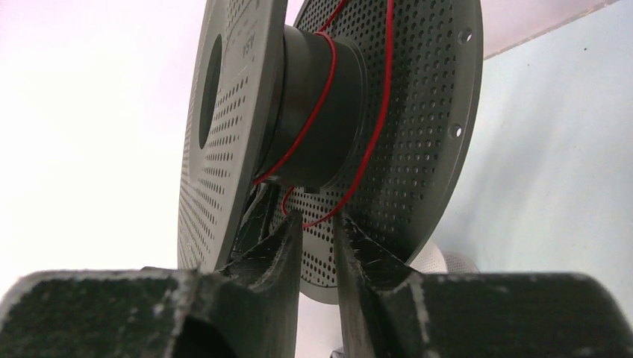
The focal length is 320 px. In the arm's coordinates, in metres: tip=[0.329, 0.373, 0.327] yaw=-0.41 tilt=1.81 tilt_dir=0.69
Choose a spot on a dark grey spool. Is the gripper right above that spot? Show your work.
Dark grey spool: at (418, 112)
Where the gripper would land: below the picture
Offset right in the picture ≈ 0.061 m
Offset up in the picture ≈ -0.006 m, ignoring height (the point only appears above the landing spot because of the viewpoint)
Picture right, in the arm's axes = (cos(yaw), sin(yaw)) = (cos(-0.41), sin(-0.41)) = (0.917, -0.399)
Picture up, in the arm's axes = (-sin(yaw), cos(yaw)) = (0.399, 0.917)
Move = offset right × picture right + offset up × picture up = 0.061 × (0.917, -0.399) + (-0.006) × (0.399, 0.917) = (0.054, -0.030) m
New position = tip + move = (0.329, 0.373) + (0.054, -0.030) = (0.383, 0.343) m
Length of the move = √(0.054² + (-0.030)²) = 0.062 m
Lined up (within 0.02 m)? 0.062 ≥ 0.02, so no
